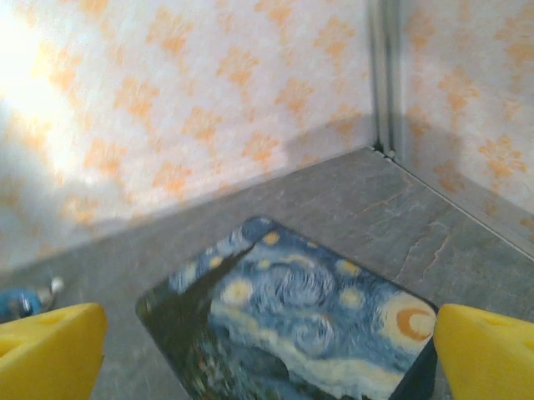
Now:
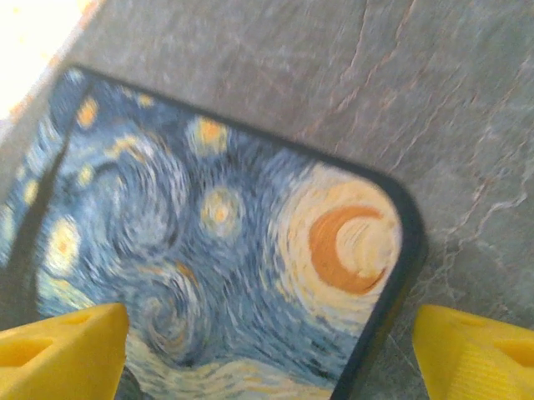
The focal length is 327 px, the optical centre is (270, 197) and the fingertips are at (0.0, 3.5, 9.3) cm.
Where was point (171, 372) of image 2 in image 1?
[310, 361]
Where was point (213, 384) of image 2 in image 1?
[337, 369]
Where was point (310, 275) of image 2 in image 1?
[396, 330]
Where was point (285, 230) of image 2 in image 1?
[385, 311]
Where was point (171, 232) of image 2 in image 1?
[320, 300]
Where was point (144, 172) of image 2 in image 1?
[307, 273]
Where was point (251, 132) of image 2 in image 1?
[371, 273]
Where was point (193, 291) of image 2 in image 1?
[330, 327]
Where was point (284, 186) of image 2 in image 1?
[386, 295]
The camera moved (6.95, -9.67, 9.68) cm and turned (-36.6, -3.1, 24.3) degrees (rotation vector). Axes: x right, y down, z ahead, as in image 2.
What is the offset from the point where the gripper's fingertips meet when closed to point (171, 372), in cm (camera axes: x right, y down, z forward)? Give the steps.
In image 1: (310, 361)
Lens distortion: small
Corrected for the turn = (310, 361) rotated by (36.6, 3.1, -24.3) degrees = (341, 114)
Shift in y = 114 - 372 = -258 px
Pixels from centre = 114 - 197 = -83 px
Depth = (focal length × move down - pixels from centre × move ahead) / shift = (327 × (-9.67) - (-83) × 9.68) / (-258) = (-3162.09 - (-803.44)) / (-258) = -2358.65 / (-258) = 9.1 cm
Right of the camera = (x - centre x) × depth / focal length = (171 - 270) × 9.1 / 327 = -2.8 cm
Down from the camera = (y - centre y) × depth / focal length = (372 - 197) × 9.1 / 327 = 4.9 cm
From the fingertips = (right, down, depth) - fingertips = (-2.8, 4.9, 9.1) - (0.0, 3.5, 9.3) = (-2.8, 1.4, -0.2) cm
Between the fingers? maybe
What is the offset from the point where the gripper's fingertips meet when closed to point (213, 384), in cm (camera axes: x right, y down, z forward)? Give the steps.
In image 1: (337, 369)
Lens distortion: small
Corrected for the turn = (337, 369) rotated by (36.6, 3.1, -24.3) degrees = (367, 110)
Shift in y = 110 - 384 = -274 px
Pixels from centre = 110 - 197 = -87 px
Depth = (focal length × move down - pixels from centre × move ahead) / shift = (327 × (-9.67) - (-87) × 9.68) / (-274) = (-3162.09 - (-842.16)) / (-274) = -2319.93 / (-274) = 8.5 cm
Right of the camera = (x - centre x) × depth / focal length = (213 - 270) × 8.5 / 327 = -1.5 cm
Down from the camera = (y - centre y) × depth / focal length = (384 - 197) × 8.5 / 327 = 4.9 cm
From the fingertips = (right, down, depth) - fingertips = (-1.5, 4.9, 8.5) - (0.0, 3.5, 9.3) = (-1.5, 1.4, -0.8) cm
Between the fingers? yes
